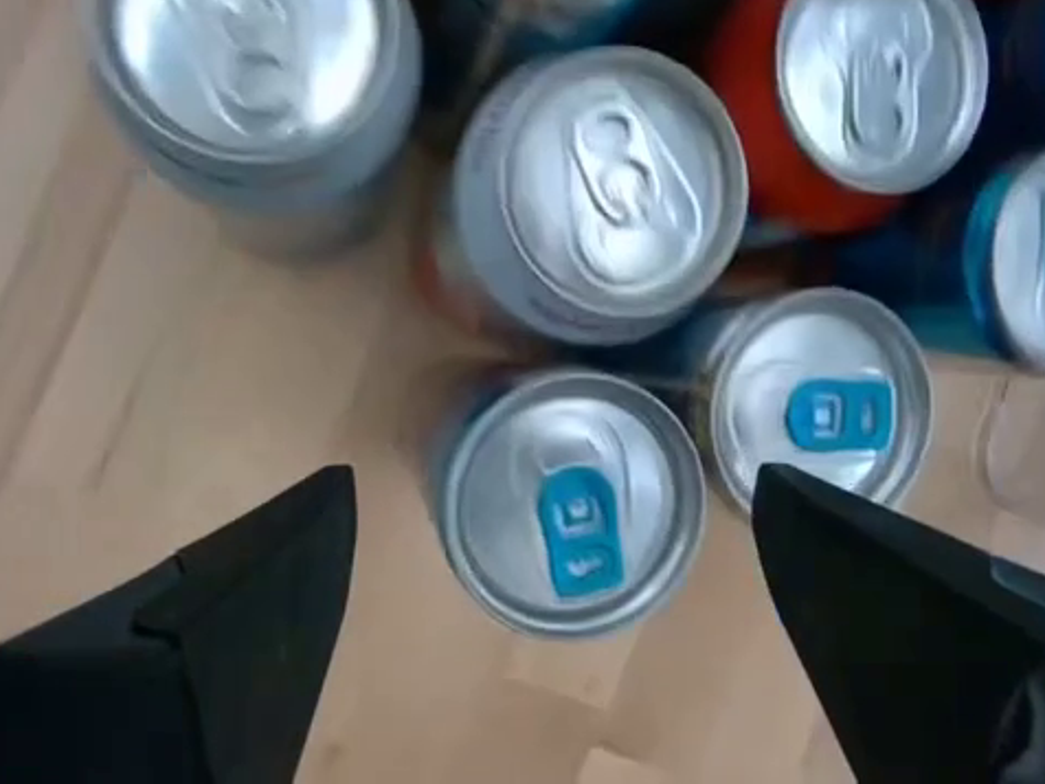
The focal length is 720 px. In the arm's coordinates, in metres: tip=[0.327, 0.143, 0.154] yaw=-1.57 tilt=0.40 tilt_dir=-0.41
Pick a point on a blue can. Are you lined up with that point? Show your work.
Blue can: at (1021, 269)
Spot straight below the gripper: (522, 489)
Offset right in the picture ≈ 0.114 m
Offset up in the picture ≈ 0.046 m
Picture right, in the arm's axes = (cos(yaw), sin(yaw)) = (cos(-1.57), sin(-1.57)) = (0.001, -1.000)
Picture up, in the arm's axes = (-sin(yaw), cos(yaw)) = (1.000, 0.001)
Move = offset right × picture right + offset up × picture up = 0.114 × (0.001, -1.000) + 0.046 × (1.000, 0.001) = (0.046, -0.114) m
Target = tip + move = (0.327, 0.143) + (0.046, -0.114) = (0.373, 0.029) m
Distance to move = √(0.046² + (-0.114)²) = 0.123 m
Lined up (within 0.02 m)? 0.123 ≥ 0.02, so no
